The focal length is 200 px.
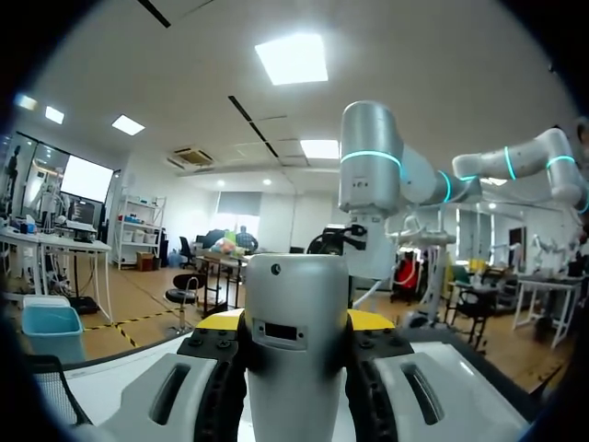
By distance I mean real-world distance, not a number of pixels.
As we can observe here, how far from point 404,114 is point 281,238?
3902 mm

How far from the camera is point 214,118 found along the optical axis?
230.7cm

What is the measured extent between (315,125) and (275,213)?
2.879m

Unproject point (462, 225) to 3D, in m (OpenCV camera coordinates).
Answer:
(4.449, -0.074, 3.936)

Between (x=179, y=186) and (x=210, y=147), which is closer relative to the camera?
(x=210, y=147)

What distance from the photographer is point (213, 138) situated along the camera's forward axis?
9.492 ft

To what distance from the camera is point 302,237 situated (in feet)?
15.894

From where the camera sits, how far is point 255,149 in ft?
10.924

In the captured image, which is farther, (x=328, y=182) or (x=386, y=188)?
(x=328, y=182)

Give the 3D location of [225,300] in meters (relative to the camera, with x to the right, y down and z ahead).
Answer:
(-0.991, 0.986, 2.382)

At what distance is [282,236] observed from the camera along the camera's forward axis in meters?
4.912

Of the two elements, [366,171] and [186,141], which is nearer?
[366,171]

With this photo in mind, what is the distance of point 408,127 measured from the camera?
207.0cm

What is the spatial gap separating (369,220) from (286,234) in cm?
467.3

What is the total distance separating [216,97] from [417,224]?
2.530m

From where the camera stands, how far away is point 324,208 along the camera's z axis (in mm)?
4877

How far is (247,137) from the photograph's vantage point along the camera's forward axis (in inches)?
114.27

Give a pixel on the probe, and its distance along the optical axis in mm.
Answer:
(296, 350), 69 mm
